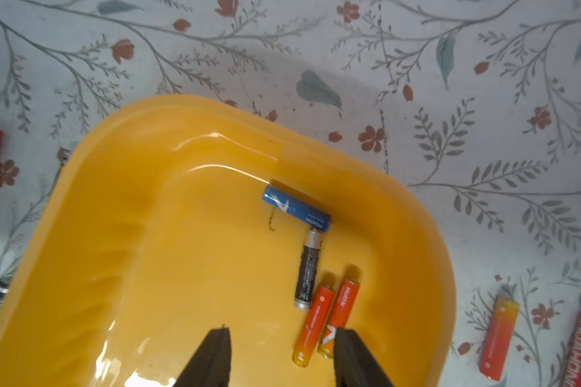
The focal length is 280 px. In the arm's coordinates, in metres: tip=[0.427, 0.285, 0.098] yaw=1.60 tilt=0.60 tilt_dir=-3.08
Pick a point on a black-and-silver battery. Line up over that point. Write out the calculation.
Black-and-silver battery: at (310, 252)
Spot straight below the gripper: (285, 294)
Gap right in the picture ≈ 0.016 m
Gap up in the picture ≈ 0.025 m
Picture right, in the arm's axes = (cos(yaw), sin(yaw)) = (cos(1.60), sin(1.60)) = (-0.029, 1.000)
Picture up, in the arm's axes = (-sin(yaw), cos(yaw)) = (-1.000, -0.029)
Move = gap right · picture right + gap up · picture up = 0.016 · (-0.029, 1.000) + 0.025 · (-1.000, -0.029) = (-0.025, 0.015) m
Goal = tip + move = (0.427, 0.285) + (-0.025, 0.015) = (0.402, 0.300) m
Length of the move = √((-0.025)² + 0.015²) = 0.029 m
Already lined up (within 0.02 m)? 0.029 ≥ 0.02, so no
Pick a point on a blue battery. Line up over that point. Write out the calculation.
Blue battery: at (285, 202)
Spot straight below the gripper: (285, 294)
Gap right in the picture ≈ 0.001 m
Gap up in the picture ≈ 0.053 m
Picture right, in the arm's axes = (cos(yaw), sin(yaw)) = (cos(1.60), sin(1.60)) = (-0.029, 1.000)
Picture up, in the arm's axes = (-sin(yaw), cos(yaw)) = (-1.000, -0.029)
Move = gap right · picture right + gap up · picture up = 0.001 · (-0.029, 1.000) + 0.053 · (-1.000, -0.029) = (-0.053, -0.001) m
Goal = tip + move = (0.427, 0.285) + (-0.053, -0.001) = (0.374, 0.284) m
Length of the move = √((-0.053)² + (-0.001)²) = 0.053 m
Already lined up (within 0.02 m)? 0.053 ≥ 0.02, so no
